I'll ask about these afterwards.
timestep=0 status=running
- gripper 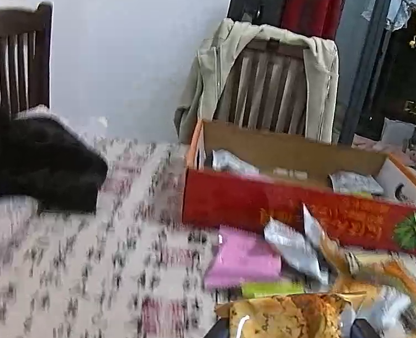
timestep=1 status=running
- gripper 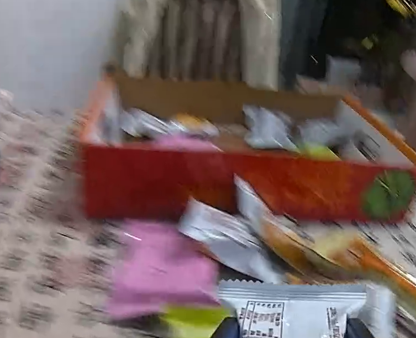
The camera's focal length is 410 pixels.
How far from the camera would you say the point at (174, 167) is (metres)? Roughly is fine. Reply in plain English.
In this image, the depth of the point at (174, 167) is roughly 0.3 metres.

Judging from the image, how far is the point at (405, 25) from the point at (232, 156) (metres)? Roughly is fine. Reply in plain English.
The point at (405, 25) and the point at (232, 156) are 3.8 metres apart.

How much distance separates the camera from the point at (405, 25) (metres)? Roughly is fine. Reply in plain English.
The estimated depth of the point at (405, 25) from the camera is 3.4 metres.

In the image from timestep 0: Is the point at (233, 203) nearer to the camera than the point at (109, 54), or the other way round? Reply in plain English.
In the comparison between the point at (109, 54) and the point at (233, 203), the closer to the camera is the point at (233, 203).

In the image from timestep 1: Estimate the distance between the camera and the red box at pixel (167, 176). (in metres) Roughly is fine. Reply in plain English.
The range from the camera to the red box at pixel (167, 176) is 0.3 metres.

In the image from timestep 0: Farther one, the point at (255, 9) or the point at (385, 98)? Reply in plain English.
For the point at (255, 9) versus the point at (385, 98), the deeper object is the point at (385, 98).

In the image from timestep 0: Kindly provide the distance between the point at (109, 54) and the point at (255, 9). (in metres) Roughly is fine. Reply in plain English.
The Euclidean distance from the point at (109, 54) to the point at (255, 9) measures 0.7 metres.

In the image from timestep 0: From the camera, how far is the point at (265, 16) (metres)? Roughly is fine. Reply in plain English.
The distance between the camera and the point at (265, 16) comes out to 1.9 metres.

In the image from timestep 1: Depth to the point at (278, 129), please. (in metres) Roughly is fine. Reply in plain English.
The camera sees the point at (278, 129) at a depth of 0.5 metres.

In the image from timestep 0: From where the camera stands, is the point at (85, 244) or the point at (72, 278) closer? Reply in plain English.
Of the two, the point at (85, 244) and the point at (72, 278), the one nearest the camera is the point at (72, 278).

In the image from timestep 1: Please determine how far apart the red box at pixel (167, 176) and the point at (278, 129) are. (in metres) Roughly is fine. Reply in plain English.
Going straight from the red box at pixel (167, 176) to the point at (278, 129) covers 0.2 metres.

